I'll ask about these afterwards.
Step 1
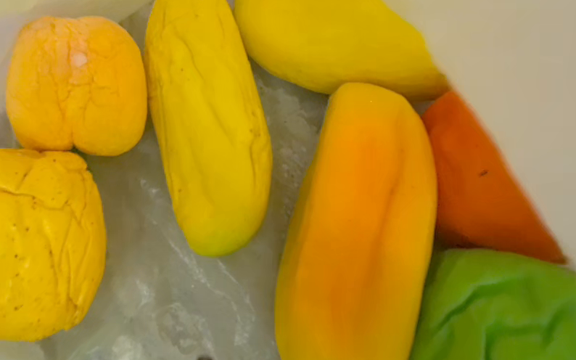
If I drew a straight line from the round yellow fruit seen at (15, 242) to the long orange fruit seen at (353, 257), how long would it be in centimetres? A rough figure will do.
12
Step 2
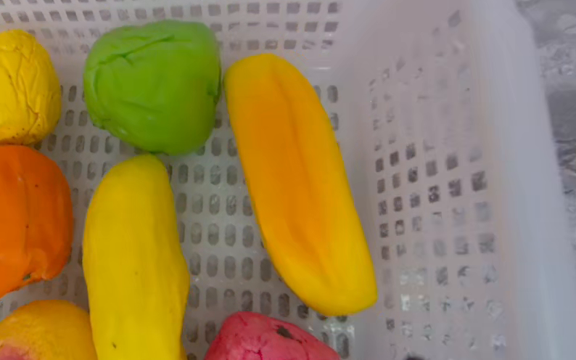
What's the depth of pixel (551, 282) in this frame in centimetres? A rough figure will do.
19
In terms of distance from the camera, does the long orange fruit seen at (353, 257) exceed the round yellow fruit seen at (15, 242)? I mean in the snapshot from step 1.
yep
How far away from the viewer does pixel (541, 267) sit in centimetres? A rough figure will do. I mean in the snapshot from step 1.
20
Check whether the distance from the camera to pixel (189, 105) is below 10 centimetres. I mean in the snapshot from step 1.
nope
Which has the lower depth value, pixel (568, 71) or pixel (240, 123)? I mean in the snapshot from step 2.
pixel (240, 123)
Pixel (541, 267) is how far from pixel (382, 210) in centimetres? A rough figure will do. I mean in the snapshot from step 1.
5
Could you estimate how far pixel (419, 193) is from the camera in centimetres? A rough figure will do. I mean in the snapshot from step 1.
21
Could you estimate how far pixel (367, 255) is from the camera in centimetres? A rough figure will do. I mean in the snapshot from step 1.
20
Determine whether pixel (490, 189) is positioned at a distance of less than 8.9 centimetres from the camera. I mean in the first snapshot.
nope
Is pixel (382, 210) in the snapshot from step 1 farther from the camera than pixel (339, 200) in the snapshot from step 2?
nope
